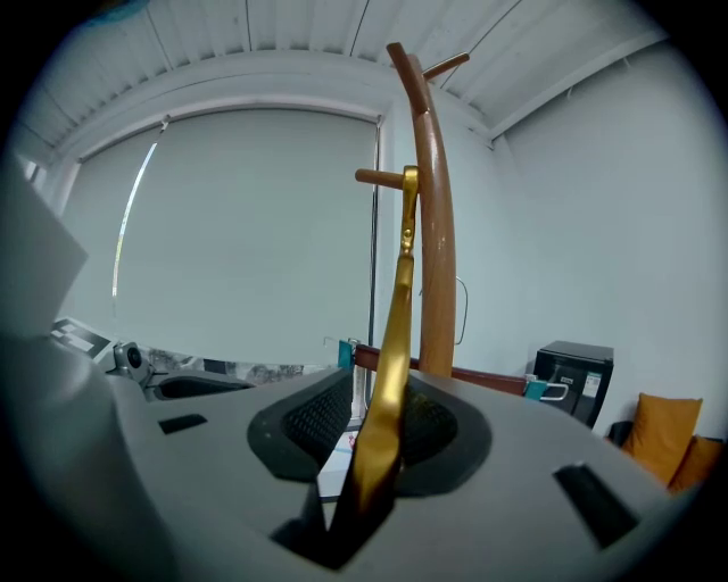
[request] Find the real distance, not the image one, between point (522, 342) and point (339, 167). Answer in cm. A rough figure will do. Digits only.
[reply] 171
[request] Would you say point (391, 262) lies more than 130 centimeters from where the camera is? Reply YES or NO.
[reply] NO
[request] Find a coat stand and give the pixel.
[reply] (433, 227)
